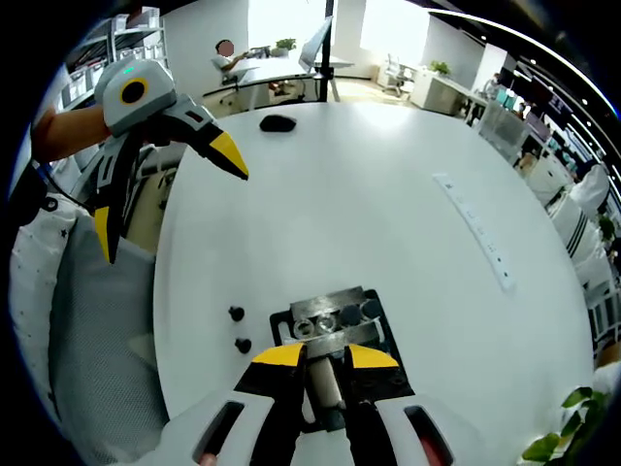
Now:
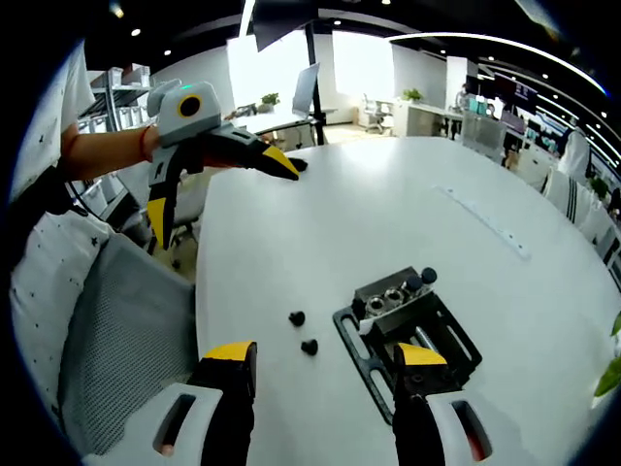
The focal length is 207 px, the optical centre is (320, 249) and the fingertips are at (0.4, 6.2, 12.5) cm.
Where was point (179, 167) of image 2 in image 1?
[129, 158]
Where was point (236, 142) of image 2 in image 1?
[187, 125]
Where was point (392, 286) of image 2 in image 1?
[328, 309]
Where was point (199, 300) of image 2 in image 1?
[157, 277]
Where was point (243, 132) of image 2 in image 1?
[198, 111]
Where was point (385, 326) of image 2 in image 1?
[311, 351]
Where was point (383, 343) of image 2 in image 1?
[307, 366]
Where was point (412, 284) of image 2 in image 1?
[346, 318]
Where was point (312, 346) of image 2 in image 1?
[245, 345]
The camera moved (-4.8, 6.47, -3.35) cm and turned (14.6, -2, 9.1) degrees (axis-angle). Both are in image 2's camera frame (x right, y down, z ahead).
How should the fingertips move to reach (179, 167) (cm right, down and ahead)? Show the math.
Same point in image 1: (129, 158)
Lens distortion: large, but it has little effect on this depth
Without the rotation = (129, 158) rotated by (-14.6, 2, -9.1) degrees = (145, 245)
Parallax in y = 245 − 167 = 78 px
Pixels from centre = 245 − 249 = -4 px
Depth = (focal length × move down − pixels from centre × move ahead) / parallax = (207 × 6.47 − (-4) × (-3.35)) / 78 = (1339.29 − 13.4) / 78 = 1325.89 / 78 = 17.0 cm
Right of the camera ≈ -15.1 cm
Down from the camera ≈ -8.7 cm
From the fingertips = (right, down, depth) − fingertips = (-15.1, -8.7, 17.0) − (0.4, 6.2, 12.5) = (-15.5, -14.9, 4.5) cm
Between the fingers? no
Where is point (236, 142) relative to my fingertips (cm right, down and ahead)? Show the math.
Same point in image 1: (187, 125)
Lens distortion: too large to triangulate
Depth ≈ 19.5 cm
Right of the camera ≈ -9.4 cm
Down from the camera ≈ -12.0 cm
From the fingertips = (right, down, depth) − fingertips = (-9.4, -12.0, 19.5) − (0.4, 6.2, 12.5) = (-9.8, -18.2, 7.0) cm
Between the fingers? no
